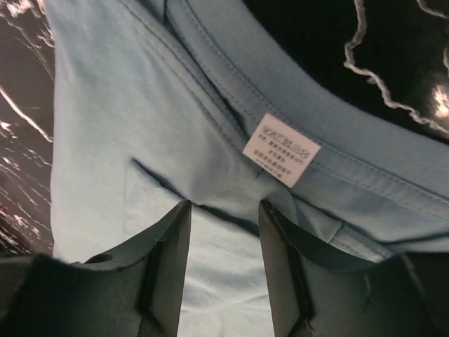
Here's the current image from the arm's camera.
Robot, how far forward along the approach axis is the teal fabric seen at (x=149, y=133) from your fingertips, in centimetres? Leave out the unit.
3.0
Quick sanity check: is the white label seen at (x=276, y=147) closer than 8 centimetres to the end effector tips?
Yes.
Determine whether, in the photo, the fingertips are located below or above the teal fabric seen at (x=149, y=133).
Below.
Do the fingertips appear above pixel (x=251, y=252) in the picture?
Yes.
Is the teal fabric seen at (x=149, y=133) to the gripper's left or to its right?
left
